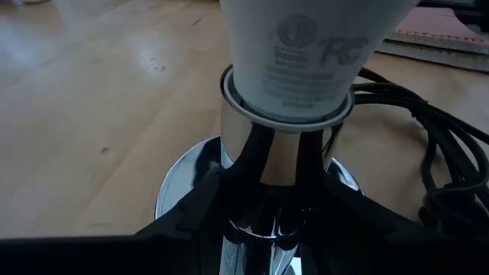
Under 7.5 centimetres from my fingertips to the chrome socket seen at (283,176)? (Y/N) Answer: Y.
